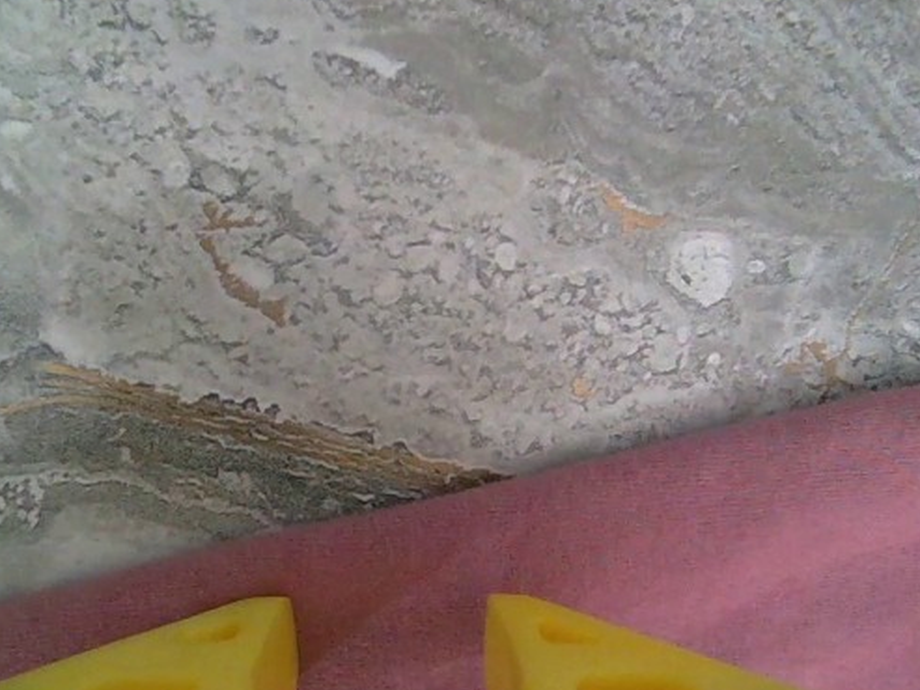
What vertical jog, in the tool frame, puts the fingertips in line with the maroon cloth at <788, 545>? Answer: up by 2 mm
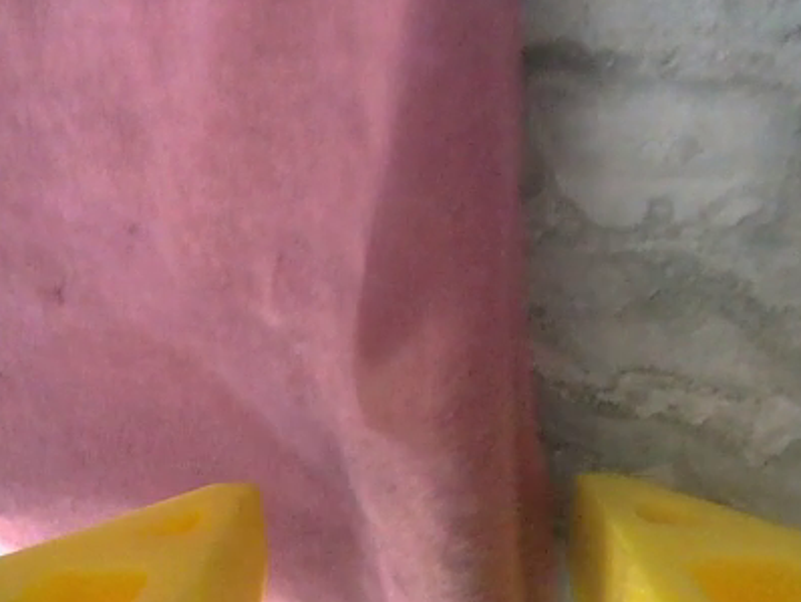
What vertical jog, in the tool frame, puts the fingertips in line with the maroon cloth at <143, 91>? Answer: up by 41 mm
